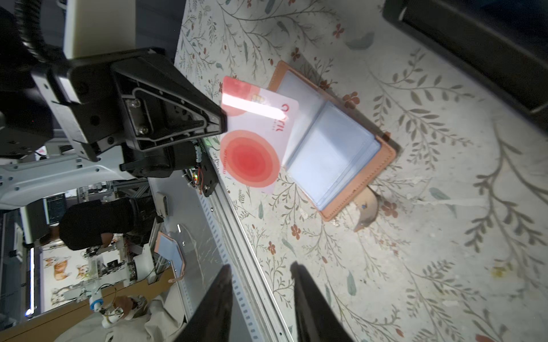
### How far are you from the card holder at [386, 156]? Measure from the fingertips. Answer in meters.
0.142 meters

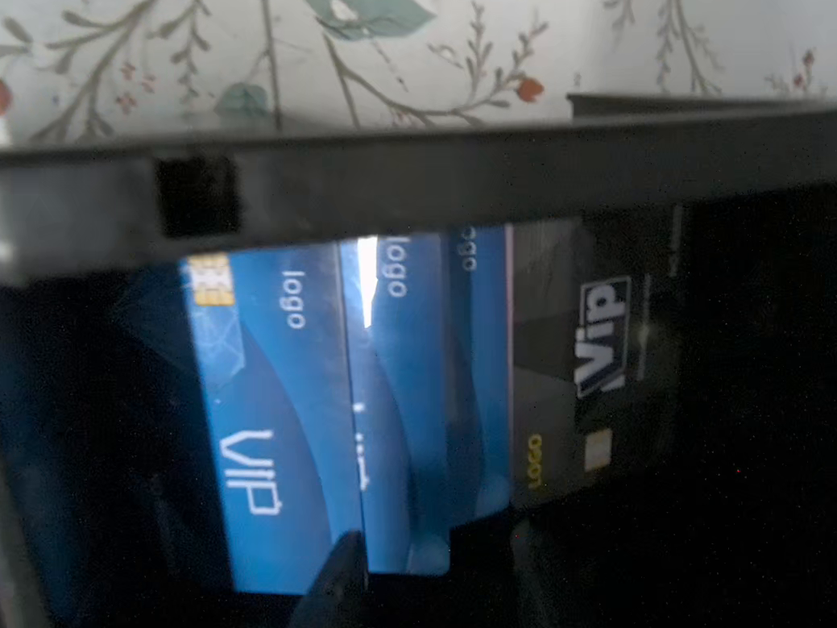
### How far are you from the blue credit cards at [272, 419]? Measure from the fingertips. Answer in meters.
0.045 meters

